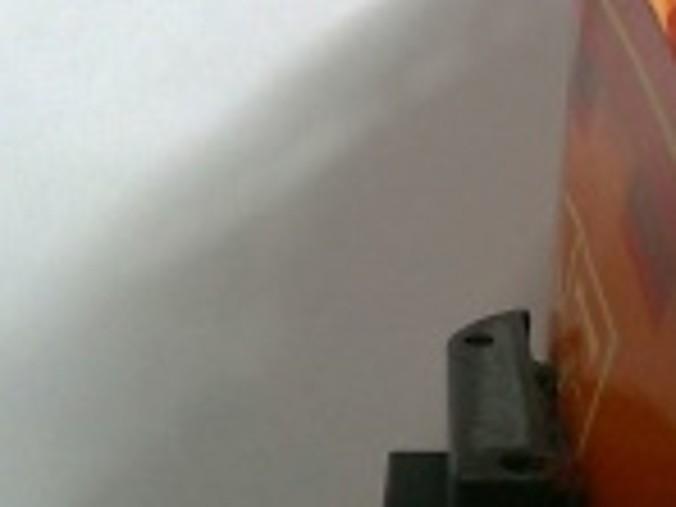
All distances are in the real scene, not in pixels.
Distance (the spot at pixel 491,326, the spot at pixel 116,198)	6.8cm
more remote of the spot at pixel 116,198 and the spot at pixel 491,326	the spot at pixel 116,198
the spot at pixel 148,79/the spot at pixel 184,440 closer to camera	the spot at pixel 184,440
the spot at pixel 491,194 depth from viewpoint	16.9cm
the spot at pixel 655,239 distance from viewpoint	7.2cm
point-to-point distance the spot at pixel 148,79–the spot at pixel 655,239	11.6cm
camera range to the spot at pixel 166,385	14.0cm
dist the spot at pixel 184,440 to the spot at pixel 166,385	0.9cm
